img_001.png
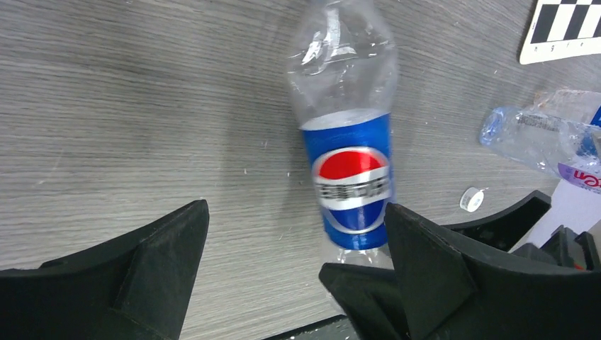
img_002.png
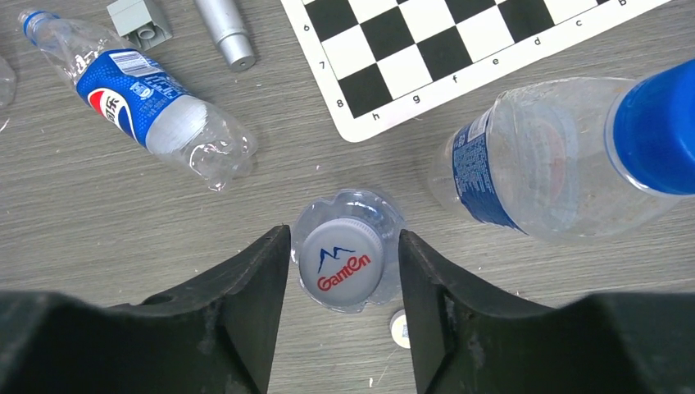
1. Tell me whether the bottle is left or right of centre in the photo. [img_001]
right
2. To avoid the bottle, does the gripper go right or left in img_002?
right
